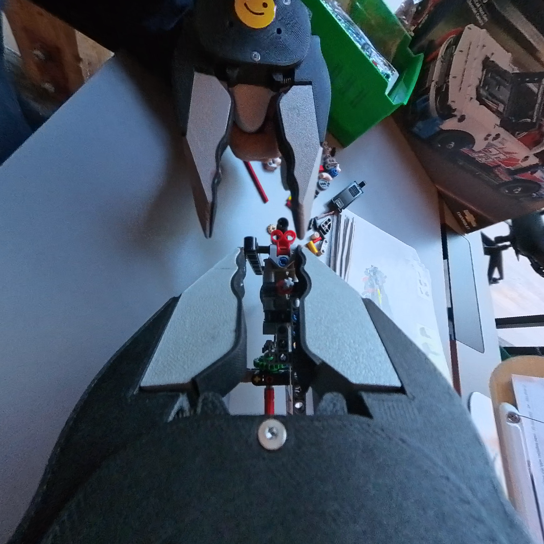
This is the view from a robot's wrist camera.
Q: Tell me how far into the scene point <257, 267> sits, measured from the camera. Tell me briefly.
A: Point <257, 267> sits about 0.163 meters away.
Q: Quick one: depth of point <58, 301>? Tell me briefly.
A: Approximately 0.168 meters.
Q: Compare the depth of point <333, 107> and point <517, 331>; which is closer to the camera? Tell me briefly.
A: Point <333, 107>, I think.
